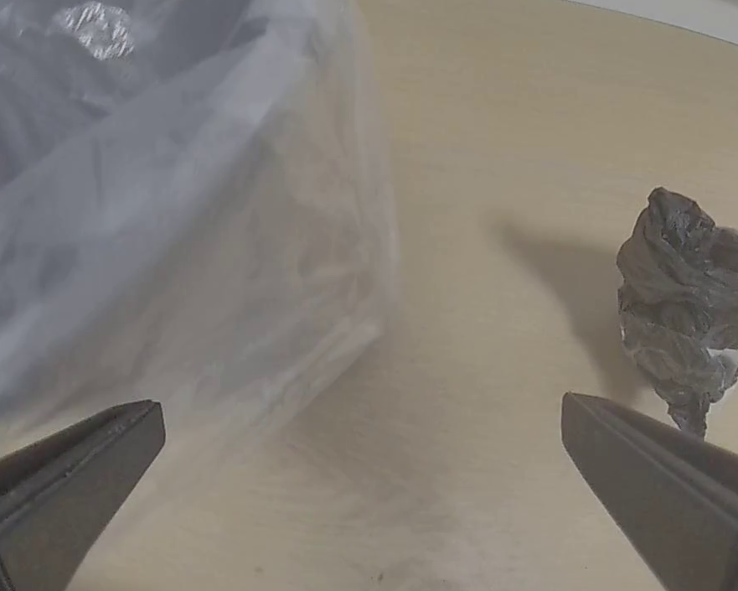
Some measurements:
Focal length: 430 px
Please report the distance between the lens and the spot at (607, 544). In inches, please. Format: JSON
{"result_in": 10.3}

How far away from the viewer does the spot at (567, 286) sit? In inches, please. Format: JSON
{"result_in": 12.4}

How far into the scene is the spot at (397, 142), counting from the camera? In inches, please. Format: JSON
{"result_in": 13.8}

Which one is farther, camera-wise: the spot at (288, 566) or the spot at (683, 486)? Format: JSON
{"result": "spot at (288, 566)"}

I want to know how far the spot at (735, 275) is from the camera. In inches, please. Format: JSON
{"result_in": 6.6}

